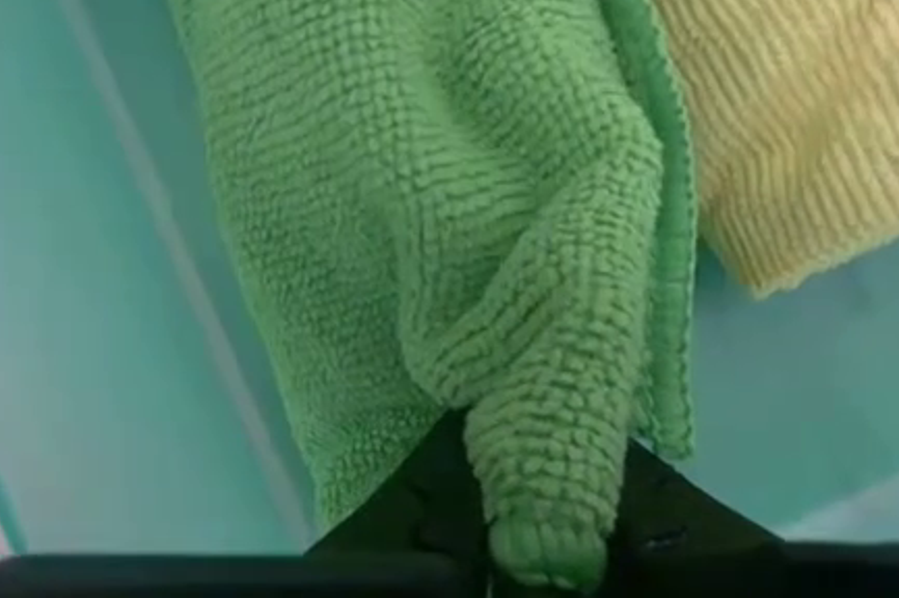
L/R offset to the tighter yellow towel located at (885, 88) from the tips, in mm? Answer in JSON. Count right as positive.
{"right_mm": 63}
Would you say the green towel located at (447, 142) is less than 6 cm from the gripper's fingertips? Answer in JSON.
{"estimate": true}
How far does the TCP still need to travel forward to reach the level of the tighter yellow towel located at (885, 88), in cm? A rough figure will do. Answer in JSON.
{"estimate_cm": 2}
